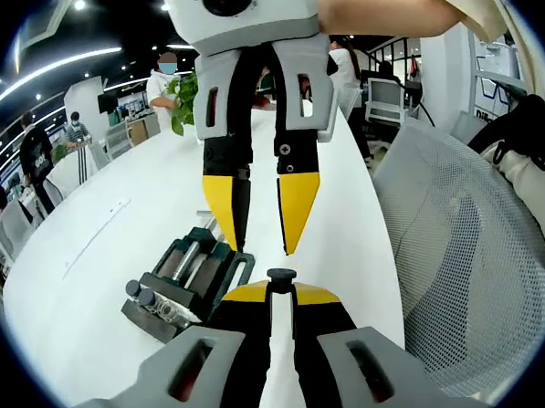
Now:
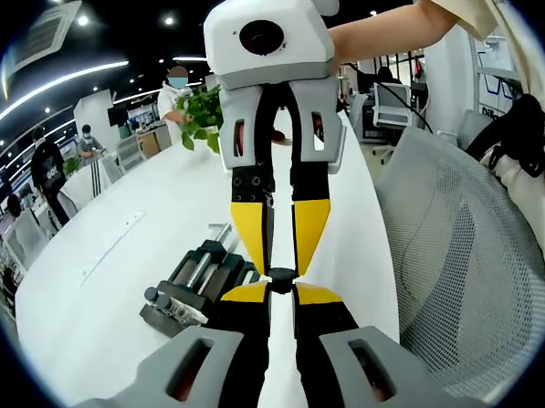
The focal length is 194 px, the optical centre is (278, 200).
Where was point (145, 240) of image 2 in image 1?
[129, 228]
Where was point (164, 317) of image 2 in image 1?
[148, 314]
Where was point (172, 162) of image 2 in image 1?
[160, 148]
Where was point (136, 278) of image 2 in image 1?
[119, 270]
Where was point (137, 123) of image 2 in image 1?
[127, 111]
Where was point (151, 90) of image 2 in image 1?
[142, 78]
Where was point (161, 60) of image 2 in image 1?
[154, 47]
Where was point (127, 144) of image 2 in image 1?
[116, 132]
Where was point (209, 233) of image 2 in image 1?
[197, 220]
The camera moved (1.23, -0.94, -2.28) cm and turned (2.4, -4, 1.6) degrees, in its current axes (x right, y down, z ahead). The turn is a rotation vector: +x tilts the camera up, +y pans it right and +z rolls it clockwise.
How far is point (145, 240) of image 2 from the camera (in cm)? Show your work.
Same point in image 1: (129, 228)
Lens distortion: too large to triangulate
Depth by eye ~ 34.9 cm
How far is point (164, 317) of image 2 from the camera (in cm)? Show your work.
Same point in image 1: (148, 314)
Lens distortion: too large to triangulate
Depth by eye ~ 15.8 cm
